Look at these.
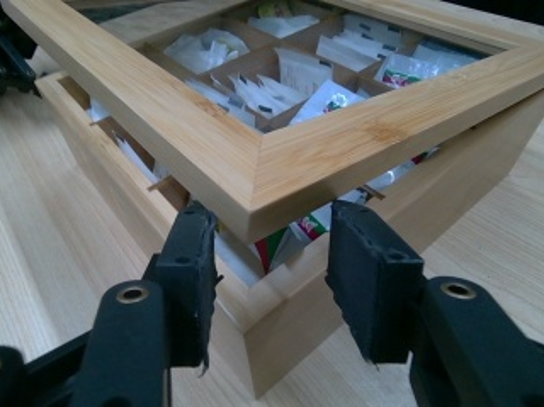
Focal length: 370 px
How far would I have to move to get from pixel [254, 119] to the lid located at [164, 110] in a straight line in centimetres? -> Looks like 8.6 cm.
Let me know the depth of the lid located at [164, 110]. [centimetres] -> I'd say 11.4 cm.
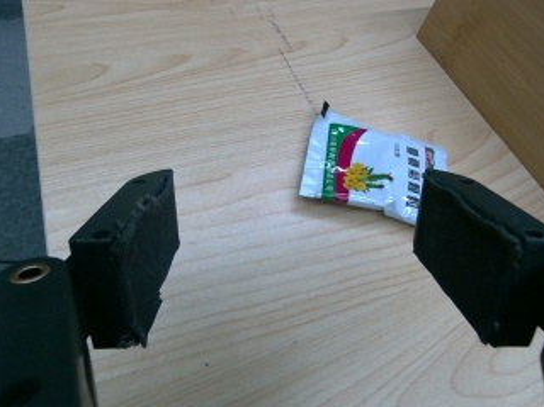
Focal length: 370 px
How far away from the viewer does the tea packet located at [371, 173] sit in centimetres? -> Around 19.1 cm.
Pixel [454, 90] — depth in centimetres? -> It's 25.6 cm away.
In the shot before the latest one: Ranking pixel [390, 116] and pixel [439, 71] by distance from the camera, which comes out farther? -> It would be pixel [439, 71].
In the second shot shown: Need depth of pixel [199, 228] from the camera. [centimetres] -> Its depth is about 17.1 cm.
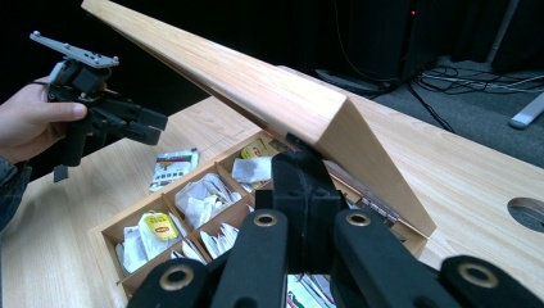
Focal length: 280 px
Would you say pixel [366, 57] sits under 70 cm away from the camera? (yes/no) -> no
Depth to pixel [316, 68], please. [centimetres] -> Close to 180.4 cm.
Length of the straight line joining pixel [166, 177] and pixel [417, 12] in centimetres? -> I get 152.4 cm.
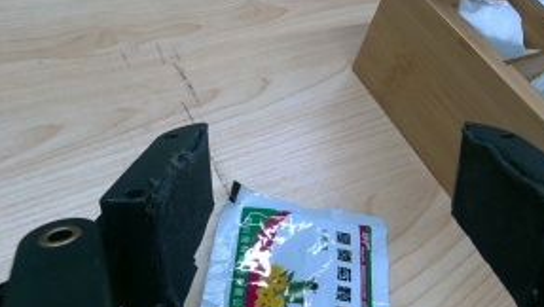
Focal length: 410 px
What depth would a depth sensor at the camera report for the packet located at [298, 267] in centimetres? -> Maybe 17.4 cm.
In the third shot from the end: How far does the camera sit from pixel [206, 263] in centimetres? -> Close to 16.3 cm.
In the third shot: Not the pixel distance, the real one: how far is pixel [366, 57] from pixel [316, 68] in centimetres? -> Around 32.4 cm, point to point.
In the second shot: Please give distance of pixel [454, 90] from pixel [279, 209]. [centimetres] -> Approximately 16.5 cm.
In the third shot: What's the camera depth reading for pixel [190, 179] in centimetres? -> About 31.8 cm from the camera.
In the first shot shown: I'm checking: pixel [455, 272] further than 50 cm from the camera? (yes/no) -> no
